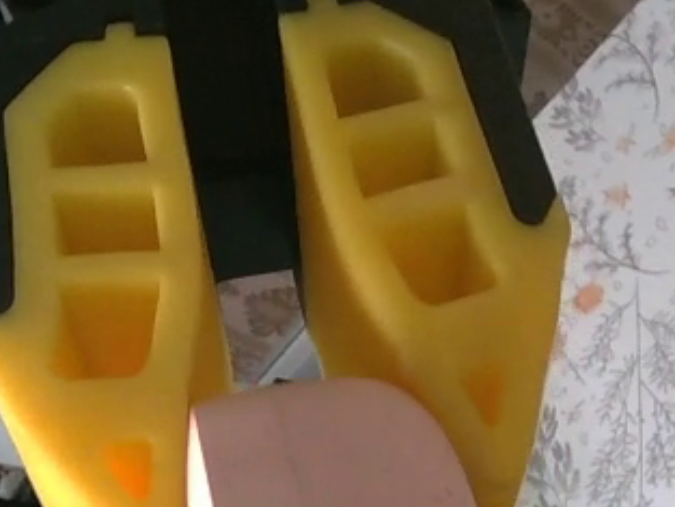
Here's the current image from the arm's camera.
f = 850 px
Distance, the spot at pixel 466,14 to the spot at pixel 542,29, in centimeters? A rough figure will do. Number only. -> 61
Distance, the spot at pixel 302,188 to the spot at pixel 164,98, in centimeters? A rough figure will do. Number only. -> 2
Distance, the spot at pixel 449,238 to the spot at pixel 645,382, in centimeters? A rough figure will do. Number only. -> 38
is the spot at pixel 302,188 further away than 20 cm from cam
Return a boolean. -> False
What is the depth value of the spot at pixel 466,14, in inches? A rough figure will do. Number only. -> 4
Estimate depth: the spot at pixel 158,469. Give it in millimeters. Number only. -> 79
